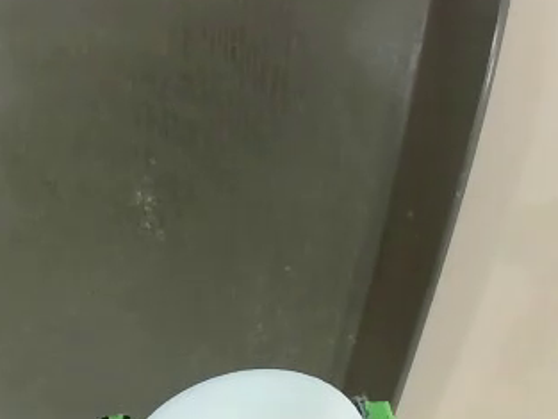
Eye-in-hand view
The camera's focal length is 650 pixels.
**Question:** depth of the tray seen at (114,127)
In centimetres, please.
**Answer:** 23.3 centimetres.

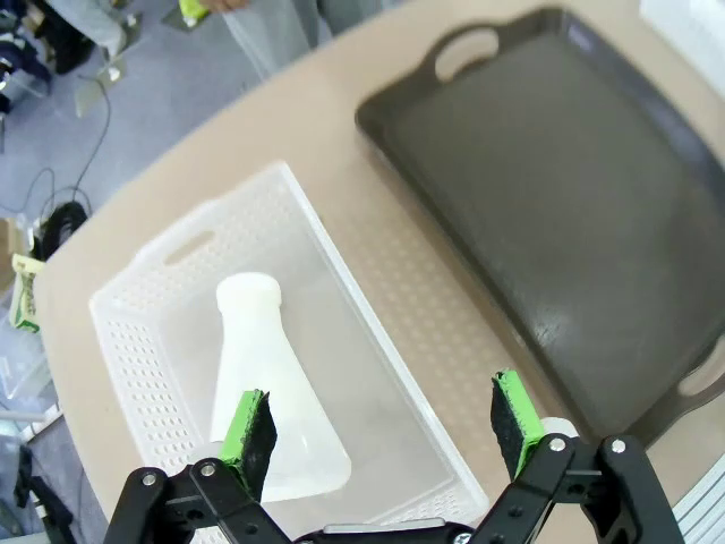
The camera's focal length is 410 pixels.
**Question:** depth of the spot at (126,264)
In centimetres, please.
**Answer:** 39.9 centimetres.

